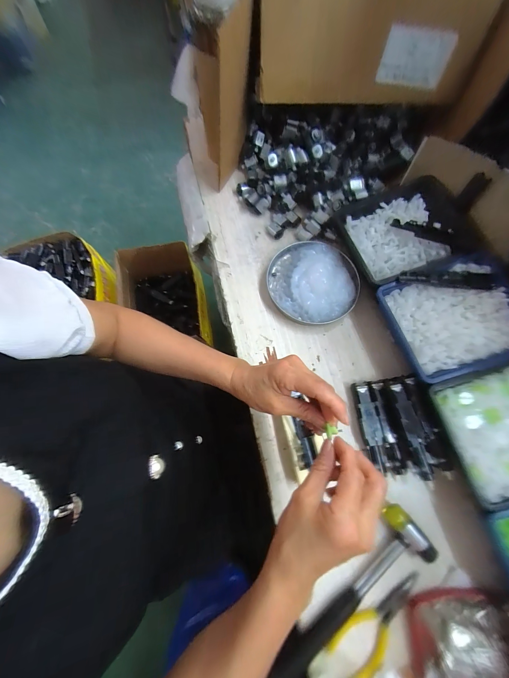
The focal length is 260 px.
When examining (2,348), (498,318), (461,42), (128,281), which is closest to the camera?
(2,348)

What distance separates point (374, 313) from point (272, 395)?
259 mm

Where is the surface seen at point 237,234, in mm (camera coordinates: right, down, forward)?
(-31, -186, 453)

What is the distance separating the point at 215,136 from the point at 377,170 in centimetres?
34.6

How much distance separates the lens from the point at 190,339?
32.7 cm

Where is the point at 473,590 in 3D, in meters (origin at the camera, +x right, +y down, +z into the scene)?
(0.253, 0.290, 0.296)

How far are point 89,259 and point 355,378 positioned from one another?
78.5 centimetres

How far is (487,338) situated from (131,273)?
915mm

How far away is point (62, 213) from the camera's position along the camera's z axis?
1.407 m

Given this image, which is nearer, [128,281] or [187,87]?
[187,87]

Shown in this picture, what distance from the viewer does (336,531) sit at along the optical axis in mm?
182

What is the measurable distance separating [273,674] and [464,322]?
0.473 m

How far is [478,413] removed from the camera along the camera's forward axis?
31.8cm

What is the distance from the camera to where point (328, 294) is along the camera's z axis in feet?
1.286

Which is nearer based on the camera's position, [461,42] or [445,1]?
[445,1]

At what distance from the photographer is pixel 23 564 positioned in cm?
13.6

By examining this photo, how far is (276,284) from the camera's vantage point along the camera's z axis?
0.428 metres

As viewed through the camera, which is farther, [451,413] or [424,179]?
[424,179]

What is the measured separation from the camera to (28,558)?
13.7cm

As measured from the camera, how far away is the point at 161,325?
1.081ft

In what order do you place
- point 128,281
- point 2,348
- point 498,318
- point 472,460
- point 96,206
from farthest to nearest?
point 96,206, point 128,281, point 498,318, point 472,460, point 2,348

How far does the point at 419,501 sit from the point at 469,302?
0.275m

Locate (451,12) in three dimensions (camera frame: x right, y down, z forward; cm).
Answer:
(28.2, -46.8, 36.6)
